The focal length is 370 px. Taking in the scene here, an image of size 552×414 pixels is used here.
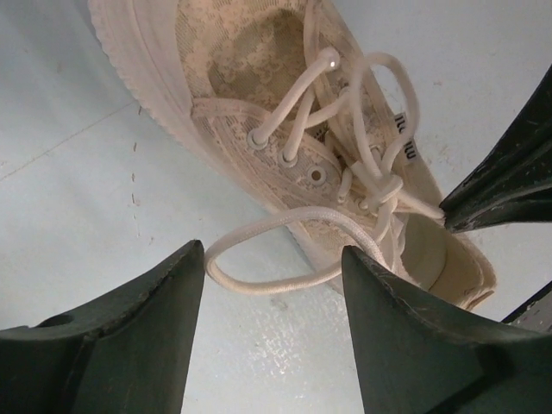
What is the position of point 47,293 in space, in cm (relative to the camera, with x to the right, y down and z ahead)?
(-11.7, 4.4, 18.9)

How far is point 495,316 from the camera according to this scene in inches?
13.74

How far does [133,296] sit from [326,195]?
0.325ft

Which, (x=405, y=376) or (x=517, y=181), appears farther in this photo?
(x=517, y=181)

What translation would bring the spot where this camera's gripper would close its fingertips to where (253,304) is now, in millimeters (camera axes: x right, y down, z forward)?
(-12, 45, 90)

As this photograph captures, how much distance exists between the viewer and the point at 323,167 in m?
0.167

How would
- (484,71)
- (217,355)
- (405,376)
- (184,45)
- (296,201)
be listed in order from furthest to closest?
(484,71) → (217,355) → (296,201) → (184,45) → (405,376)

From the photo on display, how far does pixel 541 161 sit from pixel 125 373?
0.148m

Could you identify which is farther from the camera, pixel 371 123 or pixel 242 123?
pixel 371 123

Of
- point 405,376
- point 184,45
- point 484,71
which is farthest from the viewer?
point 484,71

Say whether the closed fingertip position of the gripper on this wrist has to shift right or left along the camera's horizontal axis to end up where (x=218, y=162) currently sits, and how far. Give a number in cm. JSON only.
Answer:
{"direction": "left", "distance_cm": 2.3}

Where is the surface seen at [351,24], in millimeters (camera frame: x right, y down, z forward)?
(44, -107, 217)

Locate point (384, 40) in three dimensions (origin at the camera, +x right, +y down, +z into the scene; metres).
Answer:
(0.067, -0.103, 0.228)

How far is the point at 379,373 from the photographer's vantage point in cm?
9.6

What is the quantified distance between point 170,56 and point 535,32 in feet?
0.927

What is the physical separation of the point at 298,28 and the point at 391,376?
0.145 m

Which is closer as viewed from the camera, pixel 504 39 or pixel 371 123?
pixel 371 123

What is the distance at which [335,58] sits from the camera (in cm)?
15.8

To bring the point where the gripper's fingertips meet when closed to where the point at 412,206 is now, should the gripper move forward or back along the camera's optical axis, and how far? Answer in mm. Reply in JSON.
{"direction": "forward", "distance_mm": 27}

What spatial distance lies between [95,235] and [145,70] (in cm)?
9.3

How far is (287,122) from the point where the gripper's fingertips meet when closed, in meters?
0.056

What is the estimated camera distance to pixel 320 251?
0.183m

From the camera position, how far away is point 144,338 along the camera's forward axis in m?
0.084

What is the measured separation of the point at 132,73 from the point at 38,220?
3.45 inches

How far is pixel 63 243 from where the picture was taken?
0.186 m

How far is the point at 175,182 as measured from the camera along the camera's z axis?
7.87 inches

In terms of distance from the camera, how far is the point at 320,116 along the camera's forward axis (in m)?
0.162
